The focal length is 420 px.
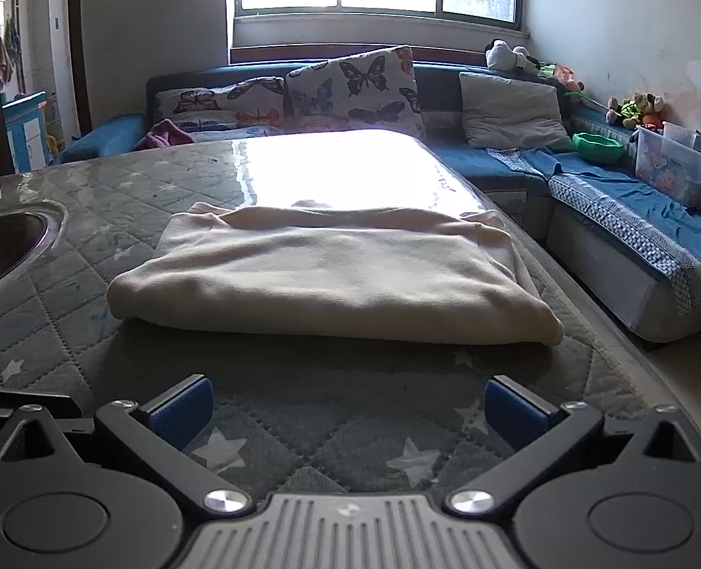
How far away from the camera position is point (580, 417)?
0.263 ft

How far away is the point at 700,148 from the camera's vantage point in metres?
1.239

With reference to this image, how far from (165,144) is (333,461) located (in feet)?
5.212

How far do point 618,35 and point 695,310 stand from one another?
5.328 ft

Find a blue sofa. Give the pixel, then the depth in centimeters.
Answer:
(601, 203), 131.2 centimeters

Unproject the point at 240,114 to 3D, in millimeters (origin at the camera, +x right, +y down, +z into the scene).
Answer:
(-493, -761, 1727)

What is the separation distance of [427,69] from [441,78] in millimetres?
86

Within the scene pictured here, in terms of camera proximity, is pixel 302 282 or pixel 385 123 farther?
pixel 385 123

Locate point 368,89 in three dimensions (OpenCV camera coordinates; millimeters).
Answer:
(83, -904, 1800)

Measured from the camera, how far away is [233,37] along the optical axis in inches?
87.55

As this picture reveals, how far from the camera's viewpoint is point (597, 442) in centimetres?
7.4

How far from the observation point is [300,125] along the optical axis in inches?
71.12

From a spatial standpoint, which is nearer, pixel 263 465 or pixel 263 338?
pixel 263 465

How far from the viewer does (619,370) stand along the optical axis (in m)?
0.219

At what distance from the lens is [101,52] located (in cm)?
160.4

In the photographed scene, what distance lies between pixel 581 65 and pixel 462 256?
2590mm

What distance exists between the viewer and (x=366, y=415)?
0.199 m

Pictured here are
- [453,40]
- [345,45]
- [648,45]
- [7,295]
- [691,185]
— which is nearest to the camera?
[7,295]
